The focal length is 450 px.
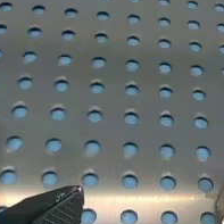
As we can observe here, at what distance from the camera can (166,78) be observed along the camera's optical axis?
0.241m

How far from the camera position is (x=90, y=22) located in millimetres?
262

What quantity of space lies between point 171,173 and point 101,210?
3.7cm

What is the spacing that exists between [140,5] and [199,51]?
4.8 centimetres

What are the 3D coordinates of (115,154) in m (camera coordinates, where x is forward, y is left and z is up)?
(0.212, -0.002, -0.020)

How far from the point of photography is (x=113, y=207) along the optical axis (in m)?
0.196

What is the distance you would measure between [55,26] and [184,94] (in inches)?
3.17

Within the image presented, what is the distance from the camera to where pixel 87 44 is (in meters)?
0.251

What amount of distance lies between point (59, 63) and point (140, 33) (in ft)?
0.166

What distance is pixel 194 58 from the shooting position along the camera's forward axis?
0.252 metres

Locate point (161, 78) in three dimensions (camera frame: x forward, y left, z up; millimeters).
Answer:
(241, -26, 17)

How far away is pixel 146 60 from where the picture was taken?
0.248 metres

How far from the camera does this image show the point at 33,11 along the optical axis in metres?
0.262

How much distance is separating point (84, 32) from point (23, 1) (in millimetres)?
39

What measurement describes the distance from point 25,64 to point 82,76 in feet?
0.095

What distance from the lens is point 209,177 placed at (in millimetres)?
207

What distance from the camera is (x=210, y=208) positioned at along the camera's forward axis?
0.198m

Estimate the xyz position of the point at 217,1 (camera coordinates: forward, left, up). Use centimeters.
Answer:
(28.3, -6.7, 6.9)
